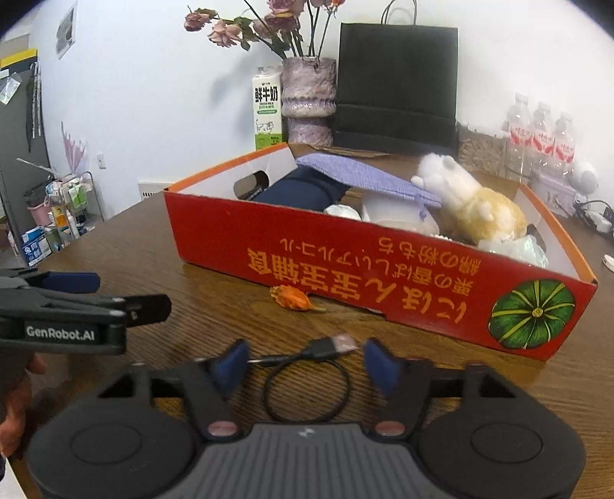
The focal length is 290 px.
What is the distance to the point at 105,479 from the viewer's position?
0.103 ft

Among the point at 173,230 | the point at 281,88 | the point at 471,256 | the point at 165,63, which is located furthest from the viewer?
the point at 165,63

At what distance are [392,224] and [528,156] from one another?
473mm

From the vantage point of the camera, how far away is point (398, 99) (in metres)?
0.472

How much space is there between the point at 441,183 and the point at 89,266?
39.3 centimetres

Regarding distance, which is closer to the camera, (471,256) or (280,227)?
(471,256)

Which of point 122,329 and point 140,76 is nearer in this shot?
point 122,329

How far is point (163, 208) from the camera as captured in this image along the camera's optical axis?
0.381 metres

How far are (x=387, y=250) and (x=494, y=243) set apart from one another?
3.91 inches

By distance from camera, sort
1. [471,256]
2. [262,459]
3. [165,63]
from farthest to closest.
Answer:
[165,63] > [471,256] > [262,459]

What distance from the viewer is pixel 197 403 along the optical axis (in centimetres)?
6.4

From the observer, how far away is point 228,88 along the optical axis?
0.713 meters

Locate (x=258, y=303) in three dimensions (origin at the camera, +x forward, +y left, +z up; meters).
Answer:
(0.209, 0.037, -0.019)

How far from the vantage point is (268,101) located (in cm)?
60.0

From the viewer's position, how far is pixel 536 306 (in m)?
0.129

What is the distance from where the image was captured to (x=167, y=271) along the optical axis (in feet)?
0.806

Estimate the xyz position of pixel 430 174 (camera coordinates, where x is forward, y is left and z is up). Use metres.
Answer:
(0.254, -0.122, 0.103)

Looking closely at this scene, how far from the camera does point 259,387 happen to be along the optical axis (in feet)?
0.493

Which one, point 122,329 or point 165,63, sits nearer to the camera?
point 122,329

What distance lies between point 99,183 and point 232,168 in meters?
1.576

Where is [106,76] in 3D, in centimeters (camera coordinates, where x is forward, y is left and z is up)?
(84.1, 96.4, 95.6)

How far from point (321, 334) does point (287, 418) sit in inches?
2.48

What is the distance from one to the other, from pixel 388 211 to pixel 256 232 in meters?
0.117
